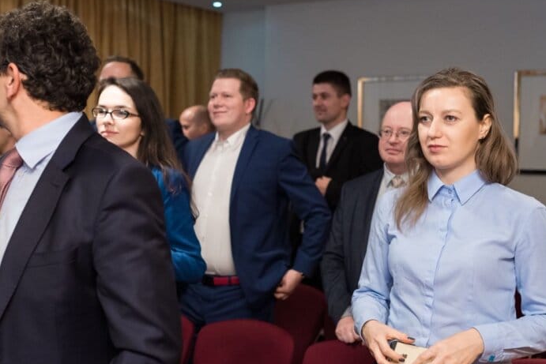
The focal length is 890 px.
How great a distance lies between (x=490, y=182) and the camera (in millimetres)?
2284

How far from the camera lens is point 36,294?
159 centimetres

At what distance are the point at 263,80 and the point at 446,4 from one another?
1989 millimetres

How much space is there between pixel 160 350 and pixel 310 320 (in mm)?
2524

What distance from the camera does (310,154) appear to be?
6292 millimetres

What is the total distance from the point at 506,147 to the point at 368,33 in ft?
19.3

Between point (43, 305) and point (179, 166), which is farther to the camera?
point (179, 166)

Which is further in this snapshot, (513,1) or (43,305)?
(513,1)

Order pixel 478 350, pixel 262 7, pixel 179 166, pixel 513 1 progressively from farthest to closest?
pixel 262 7 → pixel 513 1 → pixel 179 166 → pixel 478 350

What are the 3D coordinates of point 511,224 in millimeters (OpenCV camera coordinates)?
(583, 104, 2191)

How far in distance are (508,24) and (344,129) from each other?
215 centimetres

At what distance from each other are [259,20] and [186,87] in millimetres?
1000

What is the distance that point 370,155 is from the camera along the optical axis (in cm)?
587

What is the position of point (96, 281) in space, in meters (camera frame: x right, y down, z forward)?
(-0.32, 0.18, 1.62)

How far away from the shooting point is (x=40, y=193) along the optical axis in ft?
5.39

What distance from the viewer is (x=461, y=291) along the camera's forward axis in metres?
2.18

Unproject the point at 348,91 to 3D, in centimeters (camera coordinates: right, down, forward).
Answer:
(52, -63, 620)

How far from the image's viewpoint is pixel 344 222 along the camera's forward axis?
3.38 metres

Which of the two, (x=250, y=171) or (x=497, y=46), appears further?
(x=497, y=46)

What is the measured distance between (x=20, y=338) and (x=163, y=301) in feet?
0.88

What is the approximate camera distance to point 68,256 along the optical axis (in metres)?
1.60

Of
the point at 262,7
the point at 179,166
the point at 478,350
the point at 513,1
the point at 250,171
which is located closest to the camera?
the point at 478,350

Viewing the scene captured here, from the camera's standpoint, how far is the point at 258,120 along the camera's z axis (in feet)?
28.0
